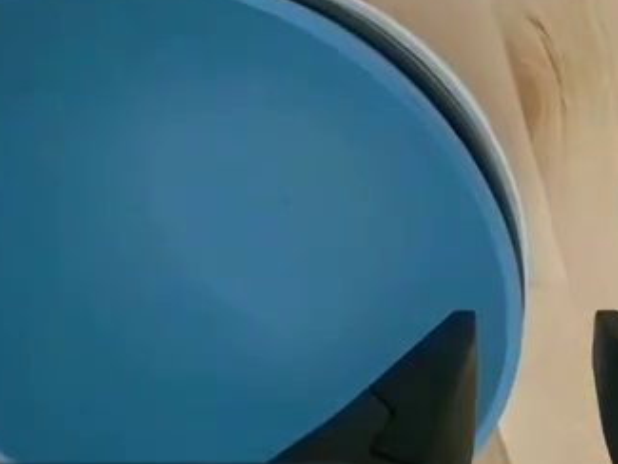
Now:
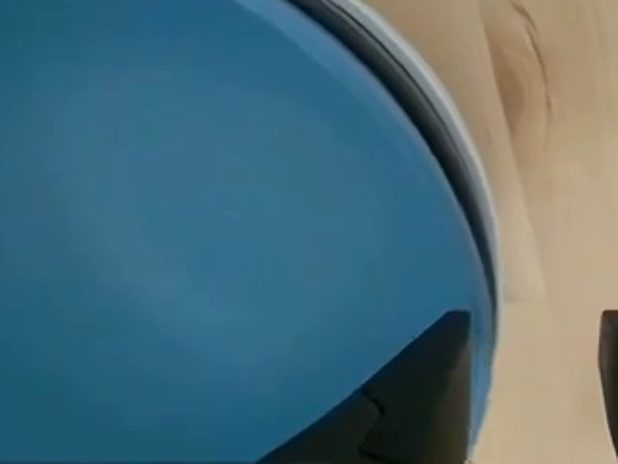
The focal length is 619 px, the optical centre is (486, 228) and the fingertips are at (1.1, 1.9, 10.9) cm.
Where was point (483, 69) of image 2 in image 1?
[504, 78]
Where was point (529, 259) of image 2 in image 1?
[550, 248]
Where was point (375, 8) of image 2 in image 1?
[408, 26]
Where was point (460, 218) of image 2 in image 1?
[495, 211]
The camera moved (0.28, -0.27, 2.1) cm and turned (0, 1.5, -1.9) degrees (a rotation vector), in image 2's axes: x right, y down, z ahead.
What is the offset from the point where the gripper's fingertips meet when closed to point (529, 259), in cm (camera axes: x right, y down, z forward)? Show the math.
In image 1: (550, 248)
Lens distortion: small
Corrected for the turn = (550, 248) rotated by (0, -1.5, 1.9) degrees = (533, 250)
Parallax in y = 250 - 259 = -9 px, too small to triangulate
Depth by eye: about 22.2 cm
Right of the camera = (x - centre x) * depth / focal length = (529 - 486) * 22.2 / 619 = 1.5 cm
Down from the camera = (y - centre y) * depth / focal length = (259 - 228) * 22.2 / 619 = 1.1 cm
Offset = (right, down, depth) - fingertips = (1.5, 1.1, 22.2) - (1.1, 1.9, 10.9) = (0.4, -0.8, 11.3) cm
If I closed now, would that point be between the fingertips? no
